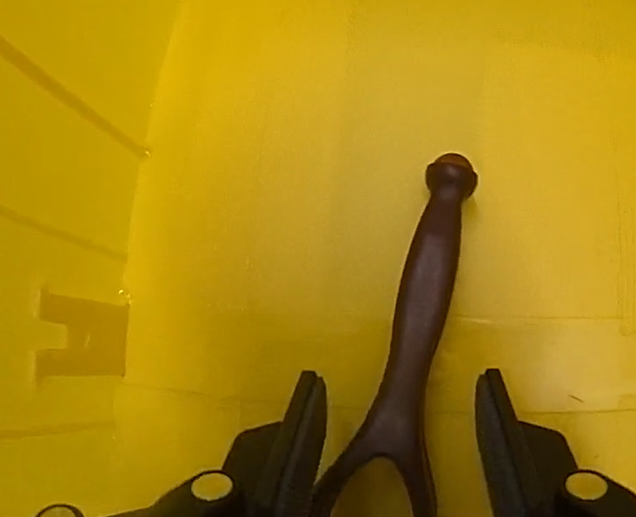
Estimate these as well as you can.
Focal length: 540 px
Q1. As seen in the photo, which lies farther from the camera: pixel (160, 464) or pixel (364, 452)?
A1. pixel (160, 464)

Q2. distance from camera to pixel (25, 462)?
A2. 12.7 cm

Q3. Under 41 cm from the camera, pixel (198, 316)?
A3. yep

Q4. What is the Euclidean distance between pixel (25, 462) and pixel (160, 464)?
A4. 5.4 cm

